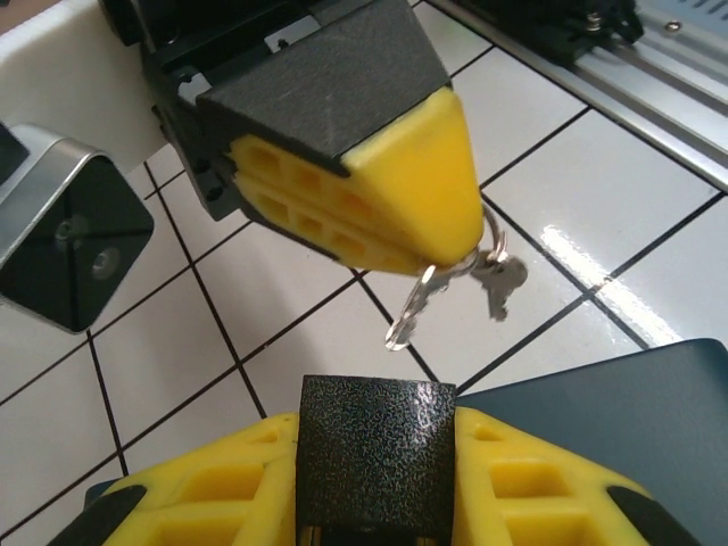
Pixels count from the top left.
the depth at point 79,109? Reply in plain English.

Measured from the camera, point 79,109 is 117 millimeters away.

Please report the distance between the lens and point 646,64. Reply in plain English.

Point 646,64 lies at roughly 310 millimeters from the camera.

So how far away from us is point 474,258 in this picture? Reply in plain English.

From the viewpoint of this photo, point 474,258 is 116 millimeters away.

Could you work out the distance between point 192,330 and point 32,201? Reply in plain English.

Between point 192,330 and point 32,201, the distance is 239 millimeters.

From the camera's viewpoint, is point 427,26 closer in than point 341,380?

No.

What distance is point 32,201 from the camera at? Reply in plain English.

From the viewpoint of this photo, point 32,201 is 100 millimeters away.

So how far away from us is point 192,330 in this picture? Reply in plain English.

Point 192,330 sits 327 millimeters from the camera.

